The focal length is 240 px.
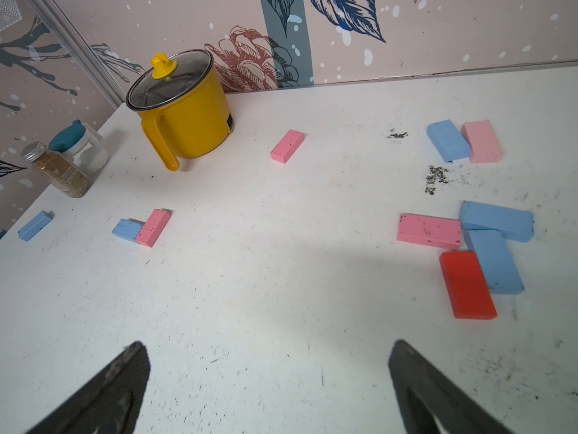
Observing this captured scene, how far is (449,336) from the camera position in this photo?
0.25 m

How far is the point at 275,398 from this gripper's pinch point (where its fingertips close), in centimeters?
19.4

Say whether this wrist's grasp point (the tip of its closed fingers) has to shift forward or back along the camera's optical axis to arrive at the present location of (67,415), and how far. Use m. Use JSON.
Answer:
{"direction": "back", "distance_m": 0.038}

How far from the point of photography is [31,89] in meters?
0.55

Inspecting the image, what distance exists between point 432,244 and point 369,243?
6.7 centimetres

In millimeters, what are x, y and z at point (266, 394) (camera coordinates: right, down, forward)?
(-24, 169, 250)

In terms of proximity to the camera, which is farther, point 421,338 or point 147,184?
point 147,184

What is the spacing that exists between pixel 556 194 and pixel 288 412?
14.40 inches

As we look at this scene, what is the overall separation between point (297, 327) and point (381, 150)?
0.896ft

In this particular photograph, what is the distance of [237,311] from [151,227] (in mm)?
207

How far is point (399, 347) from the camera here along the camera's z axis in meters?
0.10

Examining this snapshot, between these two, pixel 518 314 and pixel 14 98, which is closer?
pixel 518 314

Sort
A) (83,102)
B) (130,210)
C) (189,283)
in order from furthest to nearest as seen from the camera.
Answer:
(83,102) > (130,210) > (189,283)

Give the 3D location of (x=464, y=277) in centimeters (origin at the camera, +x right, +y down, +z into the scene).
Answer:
(17.4, 5.6, 26.2)

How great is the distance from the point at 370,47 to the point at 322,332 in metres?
0.48

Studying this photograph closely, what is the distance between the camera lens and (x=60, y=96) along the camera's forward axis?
608 mm

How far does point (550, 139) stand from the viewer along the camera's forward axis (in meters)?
0.34

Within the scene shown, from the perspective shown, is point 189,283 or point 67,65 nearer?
point 189,283

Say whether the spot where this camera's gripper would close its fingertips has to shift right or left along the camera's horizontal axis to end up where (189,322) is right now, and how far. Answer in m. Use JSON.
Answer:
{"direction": "left", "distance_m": 0.121}

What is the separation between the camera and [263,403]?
0.25 metres

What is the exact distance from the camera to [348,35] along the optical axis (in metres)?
0.47

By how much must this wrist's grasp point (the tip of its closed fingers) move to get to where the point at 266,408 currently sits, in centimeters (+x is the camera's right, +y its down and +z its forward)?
(-1.6, 12.8, 14.8)

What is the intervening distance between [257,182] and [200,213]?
0.11 meters

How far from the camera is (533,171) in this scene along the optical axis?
1.050ft

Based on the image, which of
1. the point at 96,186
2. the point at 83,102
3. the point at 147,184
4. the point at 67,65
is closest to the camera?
the point at 147,184

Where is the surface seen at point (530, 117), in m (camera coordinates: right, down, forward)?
(0.330, -0.128, 0.362)

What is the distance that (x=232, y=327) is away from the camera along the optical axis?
0.29 metres
